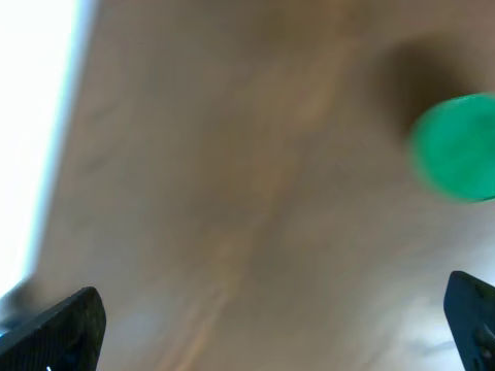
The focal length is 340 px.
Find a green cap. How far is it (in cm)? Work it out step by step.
Location: (476, 138)
Edge pixels: (468, 96), (488, 198)
Apparent span = √((488 - 468)² + (198 - 96)²) = 104 px
Real span ≈ 6.2 cm
Distance from the camera = focal length × real span / apparent span = 340 × 6.2 / 104 = 20.3 cm
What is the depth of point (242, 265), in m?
0.384
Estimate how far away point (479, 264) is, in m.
0.280
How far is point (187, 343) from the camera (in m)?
0.439
